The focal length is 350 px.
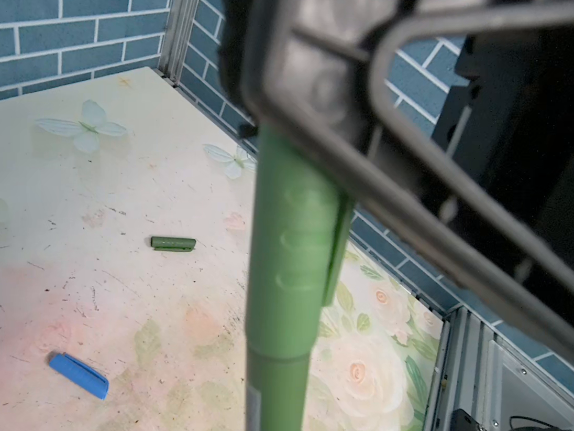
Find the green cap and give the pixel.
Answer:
(293, 237)

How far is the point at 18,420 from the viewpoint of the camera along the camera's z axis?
0.27 metres

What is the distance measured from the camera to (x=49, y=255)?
0.37m

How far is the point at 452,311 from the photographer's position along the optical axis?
689 mm

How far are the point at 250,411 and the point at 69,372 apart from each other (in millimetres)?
329

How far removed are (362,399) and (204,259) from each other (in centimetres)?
27.0

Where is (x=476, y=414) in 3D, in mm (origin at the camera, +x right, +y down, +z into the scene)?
(283, 280, 527)

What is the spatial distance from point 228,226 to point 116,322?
20.8cm

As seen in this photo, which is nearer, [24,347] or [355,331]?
[24,347]

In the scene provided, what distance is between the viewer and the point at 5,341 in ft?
1.00

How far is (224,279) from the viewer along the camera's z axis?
0.46 meters

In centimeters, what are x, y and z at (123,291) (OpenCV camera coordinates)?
(-18.8, 8.2, 38.7)

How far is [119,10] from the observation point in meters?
0.56

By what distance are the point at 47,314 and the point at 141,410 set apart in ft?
0.43

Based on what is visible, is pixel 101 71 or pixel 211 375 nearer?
pixel 211 375

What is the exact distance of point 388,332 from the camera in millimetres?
548

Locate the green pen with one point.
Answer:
(274,423)

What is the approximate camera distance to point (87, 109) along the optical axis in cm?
53.4

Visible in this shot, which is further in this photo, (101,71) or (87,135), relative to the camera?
(101,71)
